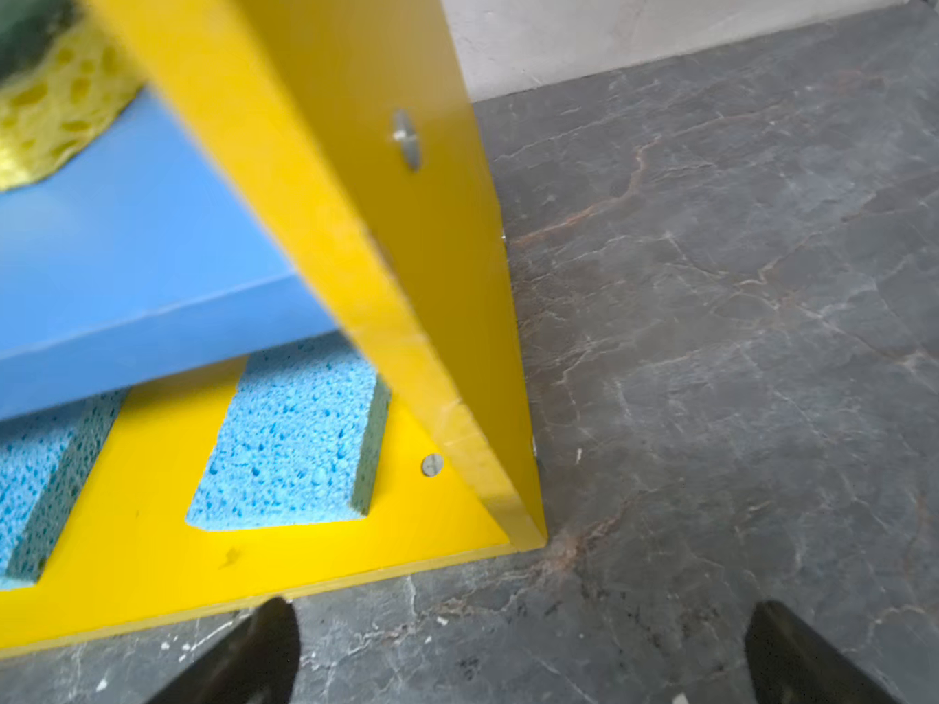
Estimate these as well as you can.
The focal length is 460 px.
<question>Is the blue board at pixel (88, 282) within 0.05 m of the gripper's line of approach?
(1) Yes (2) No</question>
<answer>2</answer>
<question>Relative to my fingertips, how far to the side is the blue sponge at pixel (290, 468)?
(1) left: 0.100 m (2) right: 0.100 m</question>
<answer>1</answer>
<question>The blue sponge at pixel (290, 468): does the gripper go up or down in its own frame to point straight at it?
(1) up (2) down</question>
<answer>2</answer>
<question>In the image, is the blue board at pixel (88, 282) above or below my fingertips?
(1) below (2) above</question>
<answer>2</answer>
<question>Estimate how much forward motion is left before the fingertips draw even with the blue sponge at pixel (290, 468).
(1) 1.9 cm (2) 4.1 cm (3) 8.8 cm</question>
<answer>3</answer>
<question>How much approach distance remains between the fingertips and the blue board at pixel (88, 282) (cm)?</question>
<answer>1.1 cm</answer>
